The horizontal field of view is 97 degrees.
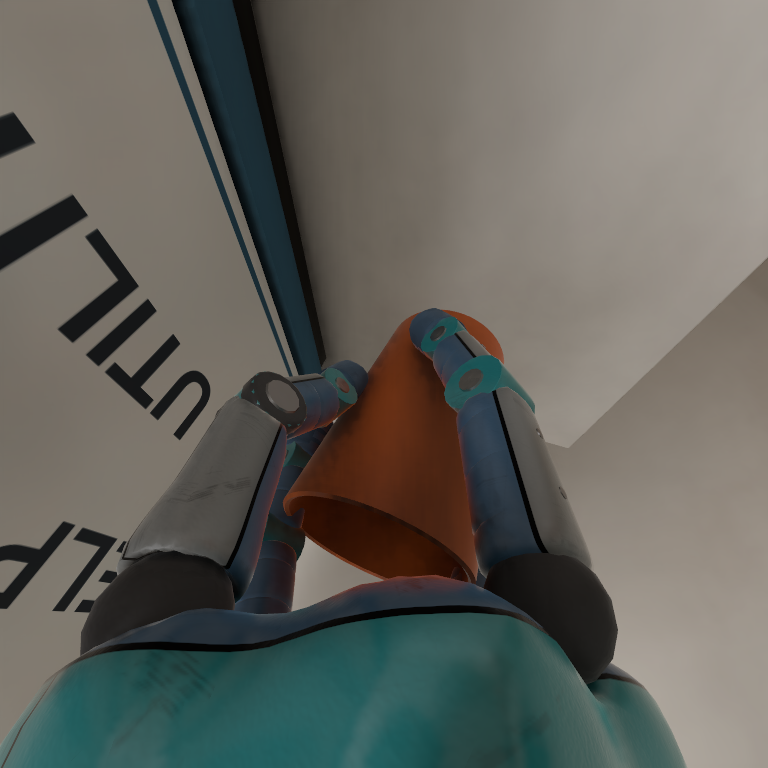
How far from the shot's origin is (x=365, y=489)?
82 mm

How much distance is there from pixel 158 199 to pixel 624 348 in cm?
34.5

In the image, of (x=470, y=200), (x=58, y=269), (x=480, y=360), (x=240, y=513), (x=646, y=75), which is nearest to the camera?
(x=240, y=513)

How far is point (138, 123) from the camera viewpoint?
0.153 m

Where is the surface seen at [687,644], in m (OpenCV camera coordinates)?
(0.389, 0.334, 0.434)

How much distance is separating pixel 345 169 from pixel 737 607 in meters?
0.713

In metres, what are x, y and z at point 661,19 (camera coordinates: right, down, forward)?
(0.123, -0.162, 0.150)

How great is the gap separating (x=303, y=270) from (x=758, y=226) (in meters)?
0.321

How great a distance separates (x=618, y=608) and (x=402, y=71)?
24.69 inches

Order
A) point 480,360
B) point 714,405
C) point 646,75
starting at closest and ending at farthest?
point 480,360
point 646,75
point 714,405

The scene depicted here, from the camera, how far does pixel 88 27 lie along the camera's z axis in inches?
5.02

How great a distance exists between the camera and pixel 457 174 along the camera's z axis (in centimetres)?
22.5

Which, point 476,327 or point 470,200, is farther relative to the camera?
point 470,200

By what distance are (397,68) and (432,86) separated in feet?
0.072

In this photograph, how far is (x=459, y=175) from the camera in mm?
225

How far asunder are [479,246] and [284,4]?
18.0 centimetres

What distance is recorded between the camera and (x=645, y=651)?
1.411ft

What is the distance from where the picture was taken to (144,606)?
3.7cm

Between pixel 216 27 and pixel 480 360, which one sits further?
pixel 216 27

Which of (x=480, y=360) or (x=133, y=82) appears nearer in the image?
(x=480, y=360)

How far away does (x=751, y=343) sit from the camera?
0.735 m

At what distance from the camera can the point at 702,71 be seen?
0.519 feet

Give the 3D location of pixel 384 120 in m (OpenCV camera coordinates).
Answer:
(0.000, -0.167, 0.215)
